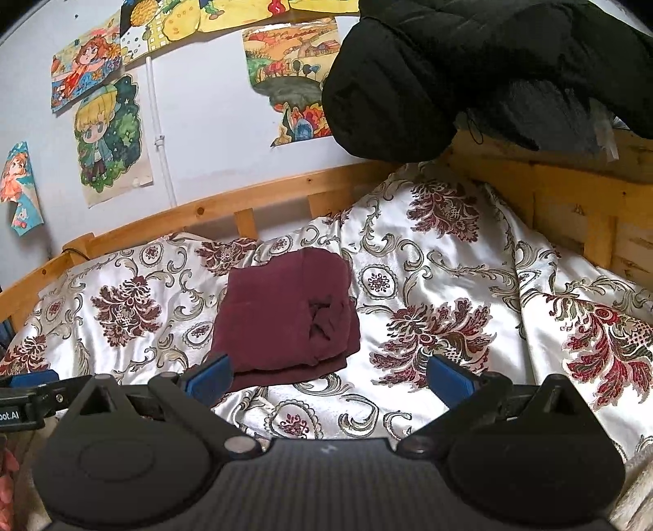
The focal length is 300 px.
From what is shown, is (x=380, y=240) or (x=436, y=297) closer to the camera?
(x=436, y=297)

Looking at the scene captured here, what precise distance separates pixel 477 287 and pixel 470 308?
0.05 metres

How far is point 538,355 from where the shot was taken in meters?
0.22

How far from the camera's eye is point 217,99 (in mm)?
652

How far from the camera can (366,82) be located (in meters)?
0.41

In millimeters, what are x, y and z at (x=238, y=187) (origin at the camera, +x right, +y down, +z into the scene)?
(-245, -258, 749)

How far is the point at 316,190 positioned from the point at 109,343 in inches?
22.67

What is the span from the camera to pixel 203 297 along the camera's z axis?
1.922 feet

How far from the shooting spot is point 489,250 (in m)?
0.46

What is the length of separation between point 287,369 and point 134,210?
2.293 feet

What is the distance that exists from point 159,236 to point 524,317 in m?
0.80

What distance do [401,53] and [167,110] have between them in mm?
629

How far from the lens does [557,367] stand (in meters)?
0.20

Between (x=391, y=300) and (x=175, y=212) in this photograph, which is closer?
(x=391, y=300)

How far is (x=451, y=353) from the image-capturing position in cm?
33.5

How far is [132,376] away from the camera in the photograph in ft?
1.30

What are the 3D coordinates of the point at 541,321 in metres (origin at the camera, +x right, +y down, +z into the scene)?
(0.204, 0.036, 0.240)

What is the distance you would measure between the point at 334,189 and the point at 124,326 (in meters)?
0.57

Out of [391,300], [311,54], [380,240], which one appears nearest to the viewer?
[391,300]

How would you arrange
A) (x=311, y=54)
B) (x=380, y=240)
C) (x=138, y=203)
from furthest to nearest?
(x=138, y=203) > (x=311, y=54) > (x=380, y=240)

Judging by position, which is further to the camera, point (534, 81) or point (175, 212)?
point (175, 212)

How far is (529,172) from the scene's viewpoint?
41.9cm

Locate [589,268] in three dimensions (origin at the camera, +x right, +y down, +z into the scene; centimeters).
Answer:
(37.5, -2.4, 31.8)
